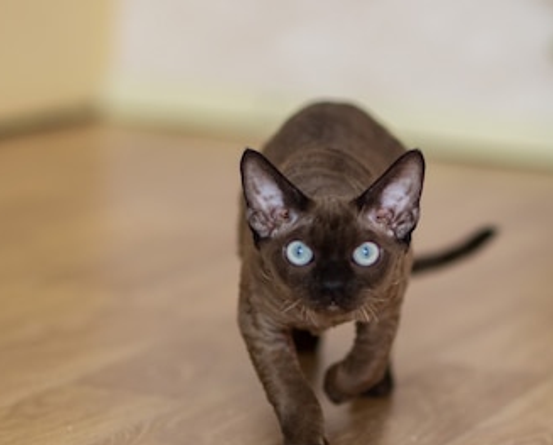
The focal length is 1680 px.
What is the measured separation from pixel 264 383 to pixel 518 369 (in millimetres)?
611

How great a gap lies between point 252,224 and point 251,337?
0.18 m

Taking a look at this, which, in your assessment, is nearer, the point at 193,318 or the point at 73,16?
the point at 193,318

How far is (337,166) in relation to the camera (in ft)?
7.39

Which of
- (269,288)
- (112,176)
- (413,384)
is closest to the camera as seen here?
(269,288)

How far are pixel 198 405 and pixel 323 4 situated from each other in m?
2.51

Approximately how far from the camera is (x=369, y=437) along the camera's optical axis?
2.27 meters

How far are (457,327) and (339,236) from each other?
0.91m

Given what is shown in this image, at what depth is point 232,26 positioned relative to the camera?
4866 mm

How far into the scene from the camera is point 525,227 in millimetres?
3725

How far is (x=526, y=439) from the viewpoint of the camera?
227 cm

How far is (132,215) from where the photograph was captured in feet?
12.2

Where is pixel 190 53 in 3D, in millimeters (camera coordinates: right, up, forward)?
(-251, 494, 4949)

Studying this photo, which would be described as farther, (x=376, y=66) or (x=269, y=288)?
(x=376, y=66)

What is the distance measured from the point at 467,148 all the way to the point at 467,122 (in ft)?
0.23

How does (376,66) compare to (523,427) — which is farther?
(376,66)

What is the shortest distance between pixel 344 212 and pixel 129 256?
1348mm

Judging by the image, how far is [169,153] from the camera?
4519mm

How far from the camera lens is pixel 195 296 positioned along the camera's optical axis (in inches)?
120

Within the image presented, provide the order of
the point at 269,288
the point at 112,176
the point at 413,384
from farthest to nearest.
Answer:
the point at 112,176
the point at 413,384
the point at 269,288

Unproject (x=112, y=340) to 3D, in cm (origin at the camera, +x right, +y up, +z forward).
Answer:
(-26, -19, 271)

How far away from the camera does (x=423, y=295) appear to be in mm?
3090

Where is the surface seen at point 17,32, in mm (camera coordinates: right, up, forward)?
(-701, 513, 4630)
